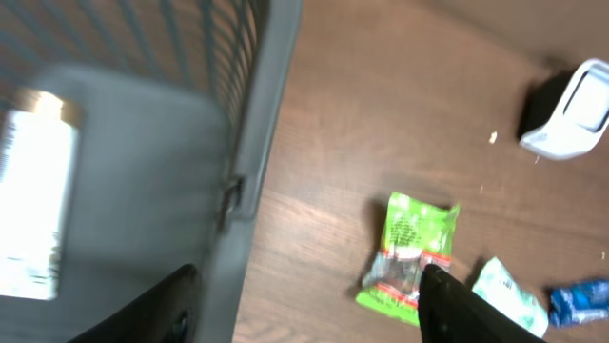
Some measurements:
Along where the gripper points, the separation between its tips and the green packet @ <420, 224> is 10.0 in.
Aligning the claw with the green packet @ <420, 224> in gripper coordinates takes 5.8 in to the right and 6.3 in down.
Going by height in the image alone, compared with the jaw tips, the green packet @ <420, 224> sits higher.
